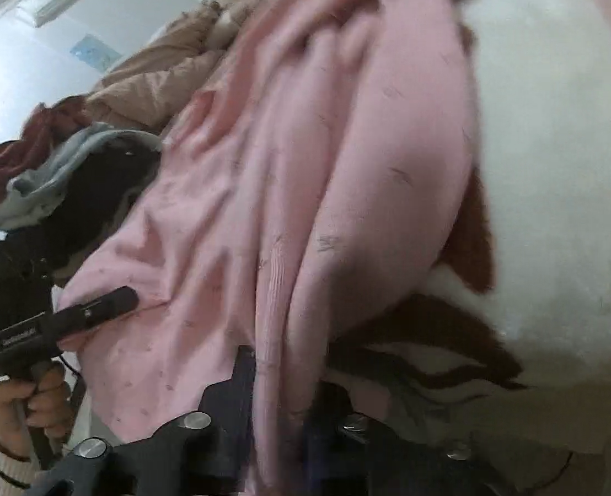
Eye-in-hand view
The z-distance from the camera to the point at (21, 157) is 345 mm.
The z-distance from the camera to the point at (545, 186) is 62 mm.
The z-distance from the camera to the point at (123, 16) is 2368 mm.
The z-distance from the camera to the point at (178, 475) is 57 mm.
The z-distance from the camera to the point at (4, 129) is 1695 mm.
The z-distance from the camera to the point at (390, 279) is 92 mm.
